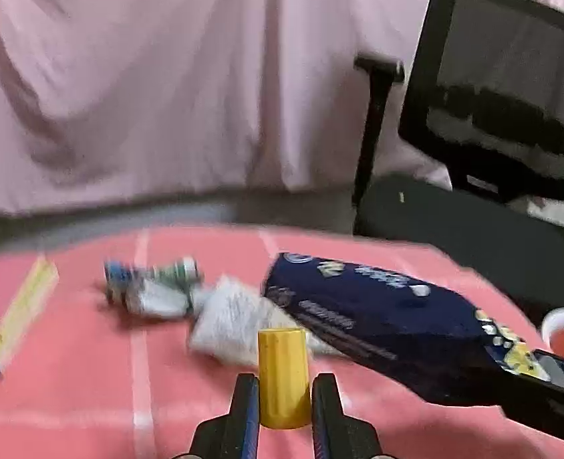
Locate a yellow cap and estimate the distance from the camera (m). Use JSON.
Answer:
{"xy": [282, 378], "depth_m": 0.107}

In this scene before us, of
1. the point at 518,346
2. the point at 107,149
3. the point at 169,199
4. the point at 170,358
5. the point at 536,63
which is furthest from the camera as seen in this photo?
the point at 169,199

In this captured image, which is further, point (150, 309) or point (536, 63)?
point (536, 63)

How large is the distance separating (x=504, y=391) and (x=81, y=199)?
1024 mm

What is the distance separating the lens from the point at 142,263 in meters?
0.30

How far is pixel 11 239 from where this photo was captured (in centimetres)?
96.4

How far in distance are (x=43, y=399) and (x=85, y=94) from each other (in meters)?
0.86

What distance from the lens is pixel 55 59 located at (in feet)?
2.60

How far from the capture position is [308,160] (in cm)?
102.2

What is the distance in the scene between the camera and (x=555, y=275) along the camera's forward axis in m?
0.49

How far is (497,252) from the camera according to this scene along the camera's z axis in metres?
0.53

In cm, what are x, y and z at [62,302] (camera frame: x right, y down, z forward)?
(-14.7, 4.5, 24.3)

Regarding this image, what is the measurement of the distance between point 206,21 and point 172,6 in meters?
0.09

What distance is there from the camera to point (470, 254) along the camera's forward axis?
0.50 m

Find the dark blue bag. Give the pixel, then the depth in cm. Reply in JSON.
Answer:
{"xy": [379, 329], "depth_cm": 15.0}

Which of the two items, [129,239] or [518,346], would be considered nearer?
[518,346]

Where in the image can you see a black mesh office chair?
(506,124)

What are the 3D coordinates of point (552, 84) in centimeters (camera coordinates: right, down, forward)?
(57.1, -33.0, 70.1)

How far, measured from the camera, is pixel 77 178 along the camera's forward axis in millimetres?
932

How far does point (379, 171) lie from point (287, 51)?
1.348ft

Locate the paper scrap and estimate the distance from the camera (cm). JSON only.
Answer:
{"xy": [226, 329], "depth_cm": 22.6}

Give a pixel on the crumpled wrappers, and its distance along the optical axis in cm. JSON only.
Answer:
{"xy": [155, 289], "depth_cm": 22.5}
